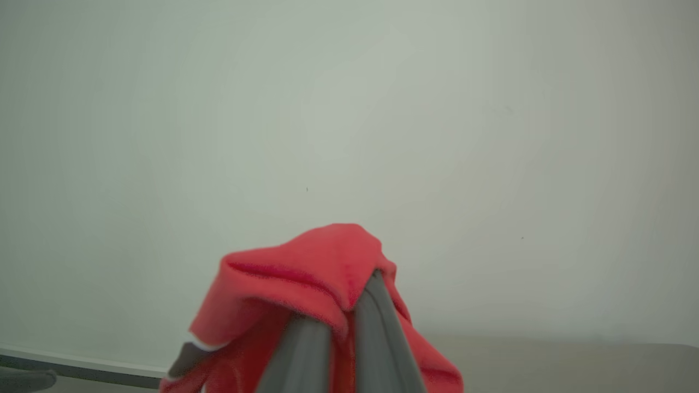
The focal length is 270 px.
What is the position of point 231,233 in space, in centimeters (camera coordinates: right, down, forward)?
(-26.3, 3.4, 61.5)

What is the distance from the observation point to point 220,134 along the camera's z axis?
0.57 meters

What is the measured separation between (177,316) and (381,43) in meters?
0.79

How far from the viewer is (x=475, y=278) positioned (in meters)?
0.65

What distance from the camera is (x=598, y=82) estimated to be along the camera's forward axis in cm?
55.0

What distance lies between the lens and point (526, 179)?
1.964ft

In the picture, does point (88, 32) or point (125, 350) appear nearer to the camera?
point (88, 32)

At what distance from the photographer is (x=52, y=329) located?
0.65 meters

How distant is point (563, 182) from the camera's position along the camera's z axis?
0.60 m

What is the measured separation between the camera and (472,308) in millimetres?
667

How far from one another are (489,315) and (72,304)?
105.3 cm

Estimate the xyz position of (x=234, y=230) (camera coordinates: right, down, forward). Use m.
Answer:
(-0.258, 0.026, 0.615)

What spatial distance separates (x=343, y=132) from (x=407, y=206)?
22.0 cm

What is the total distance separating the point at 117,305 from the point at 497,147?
0.98 metres

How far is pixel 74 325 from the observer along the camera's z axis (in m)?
0.65
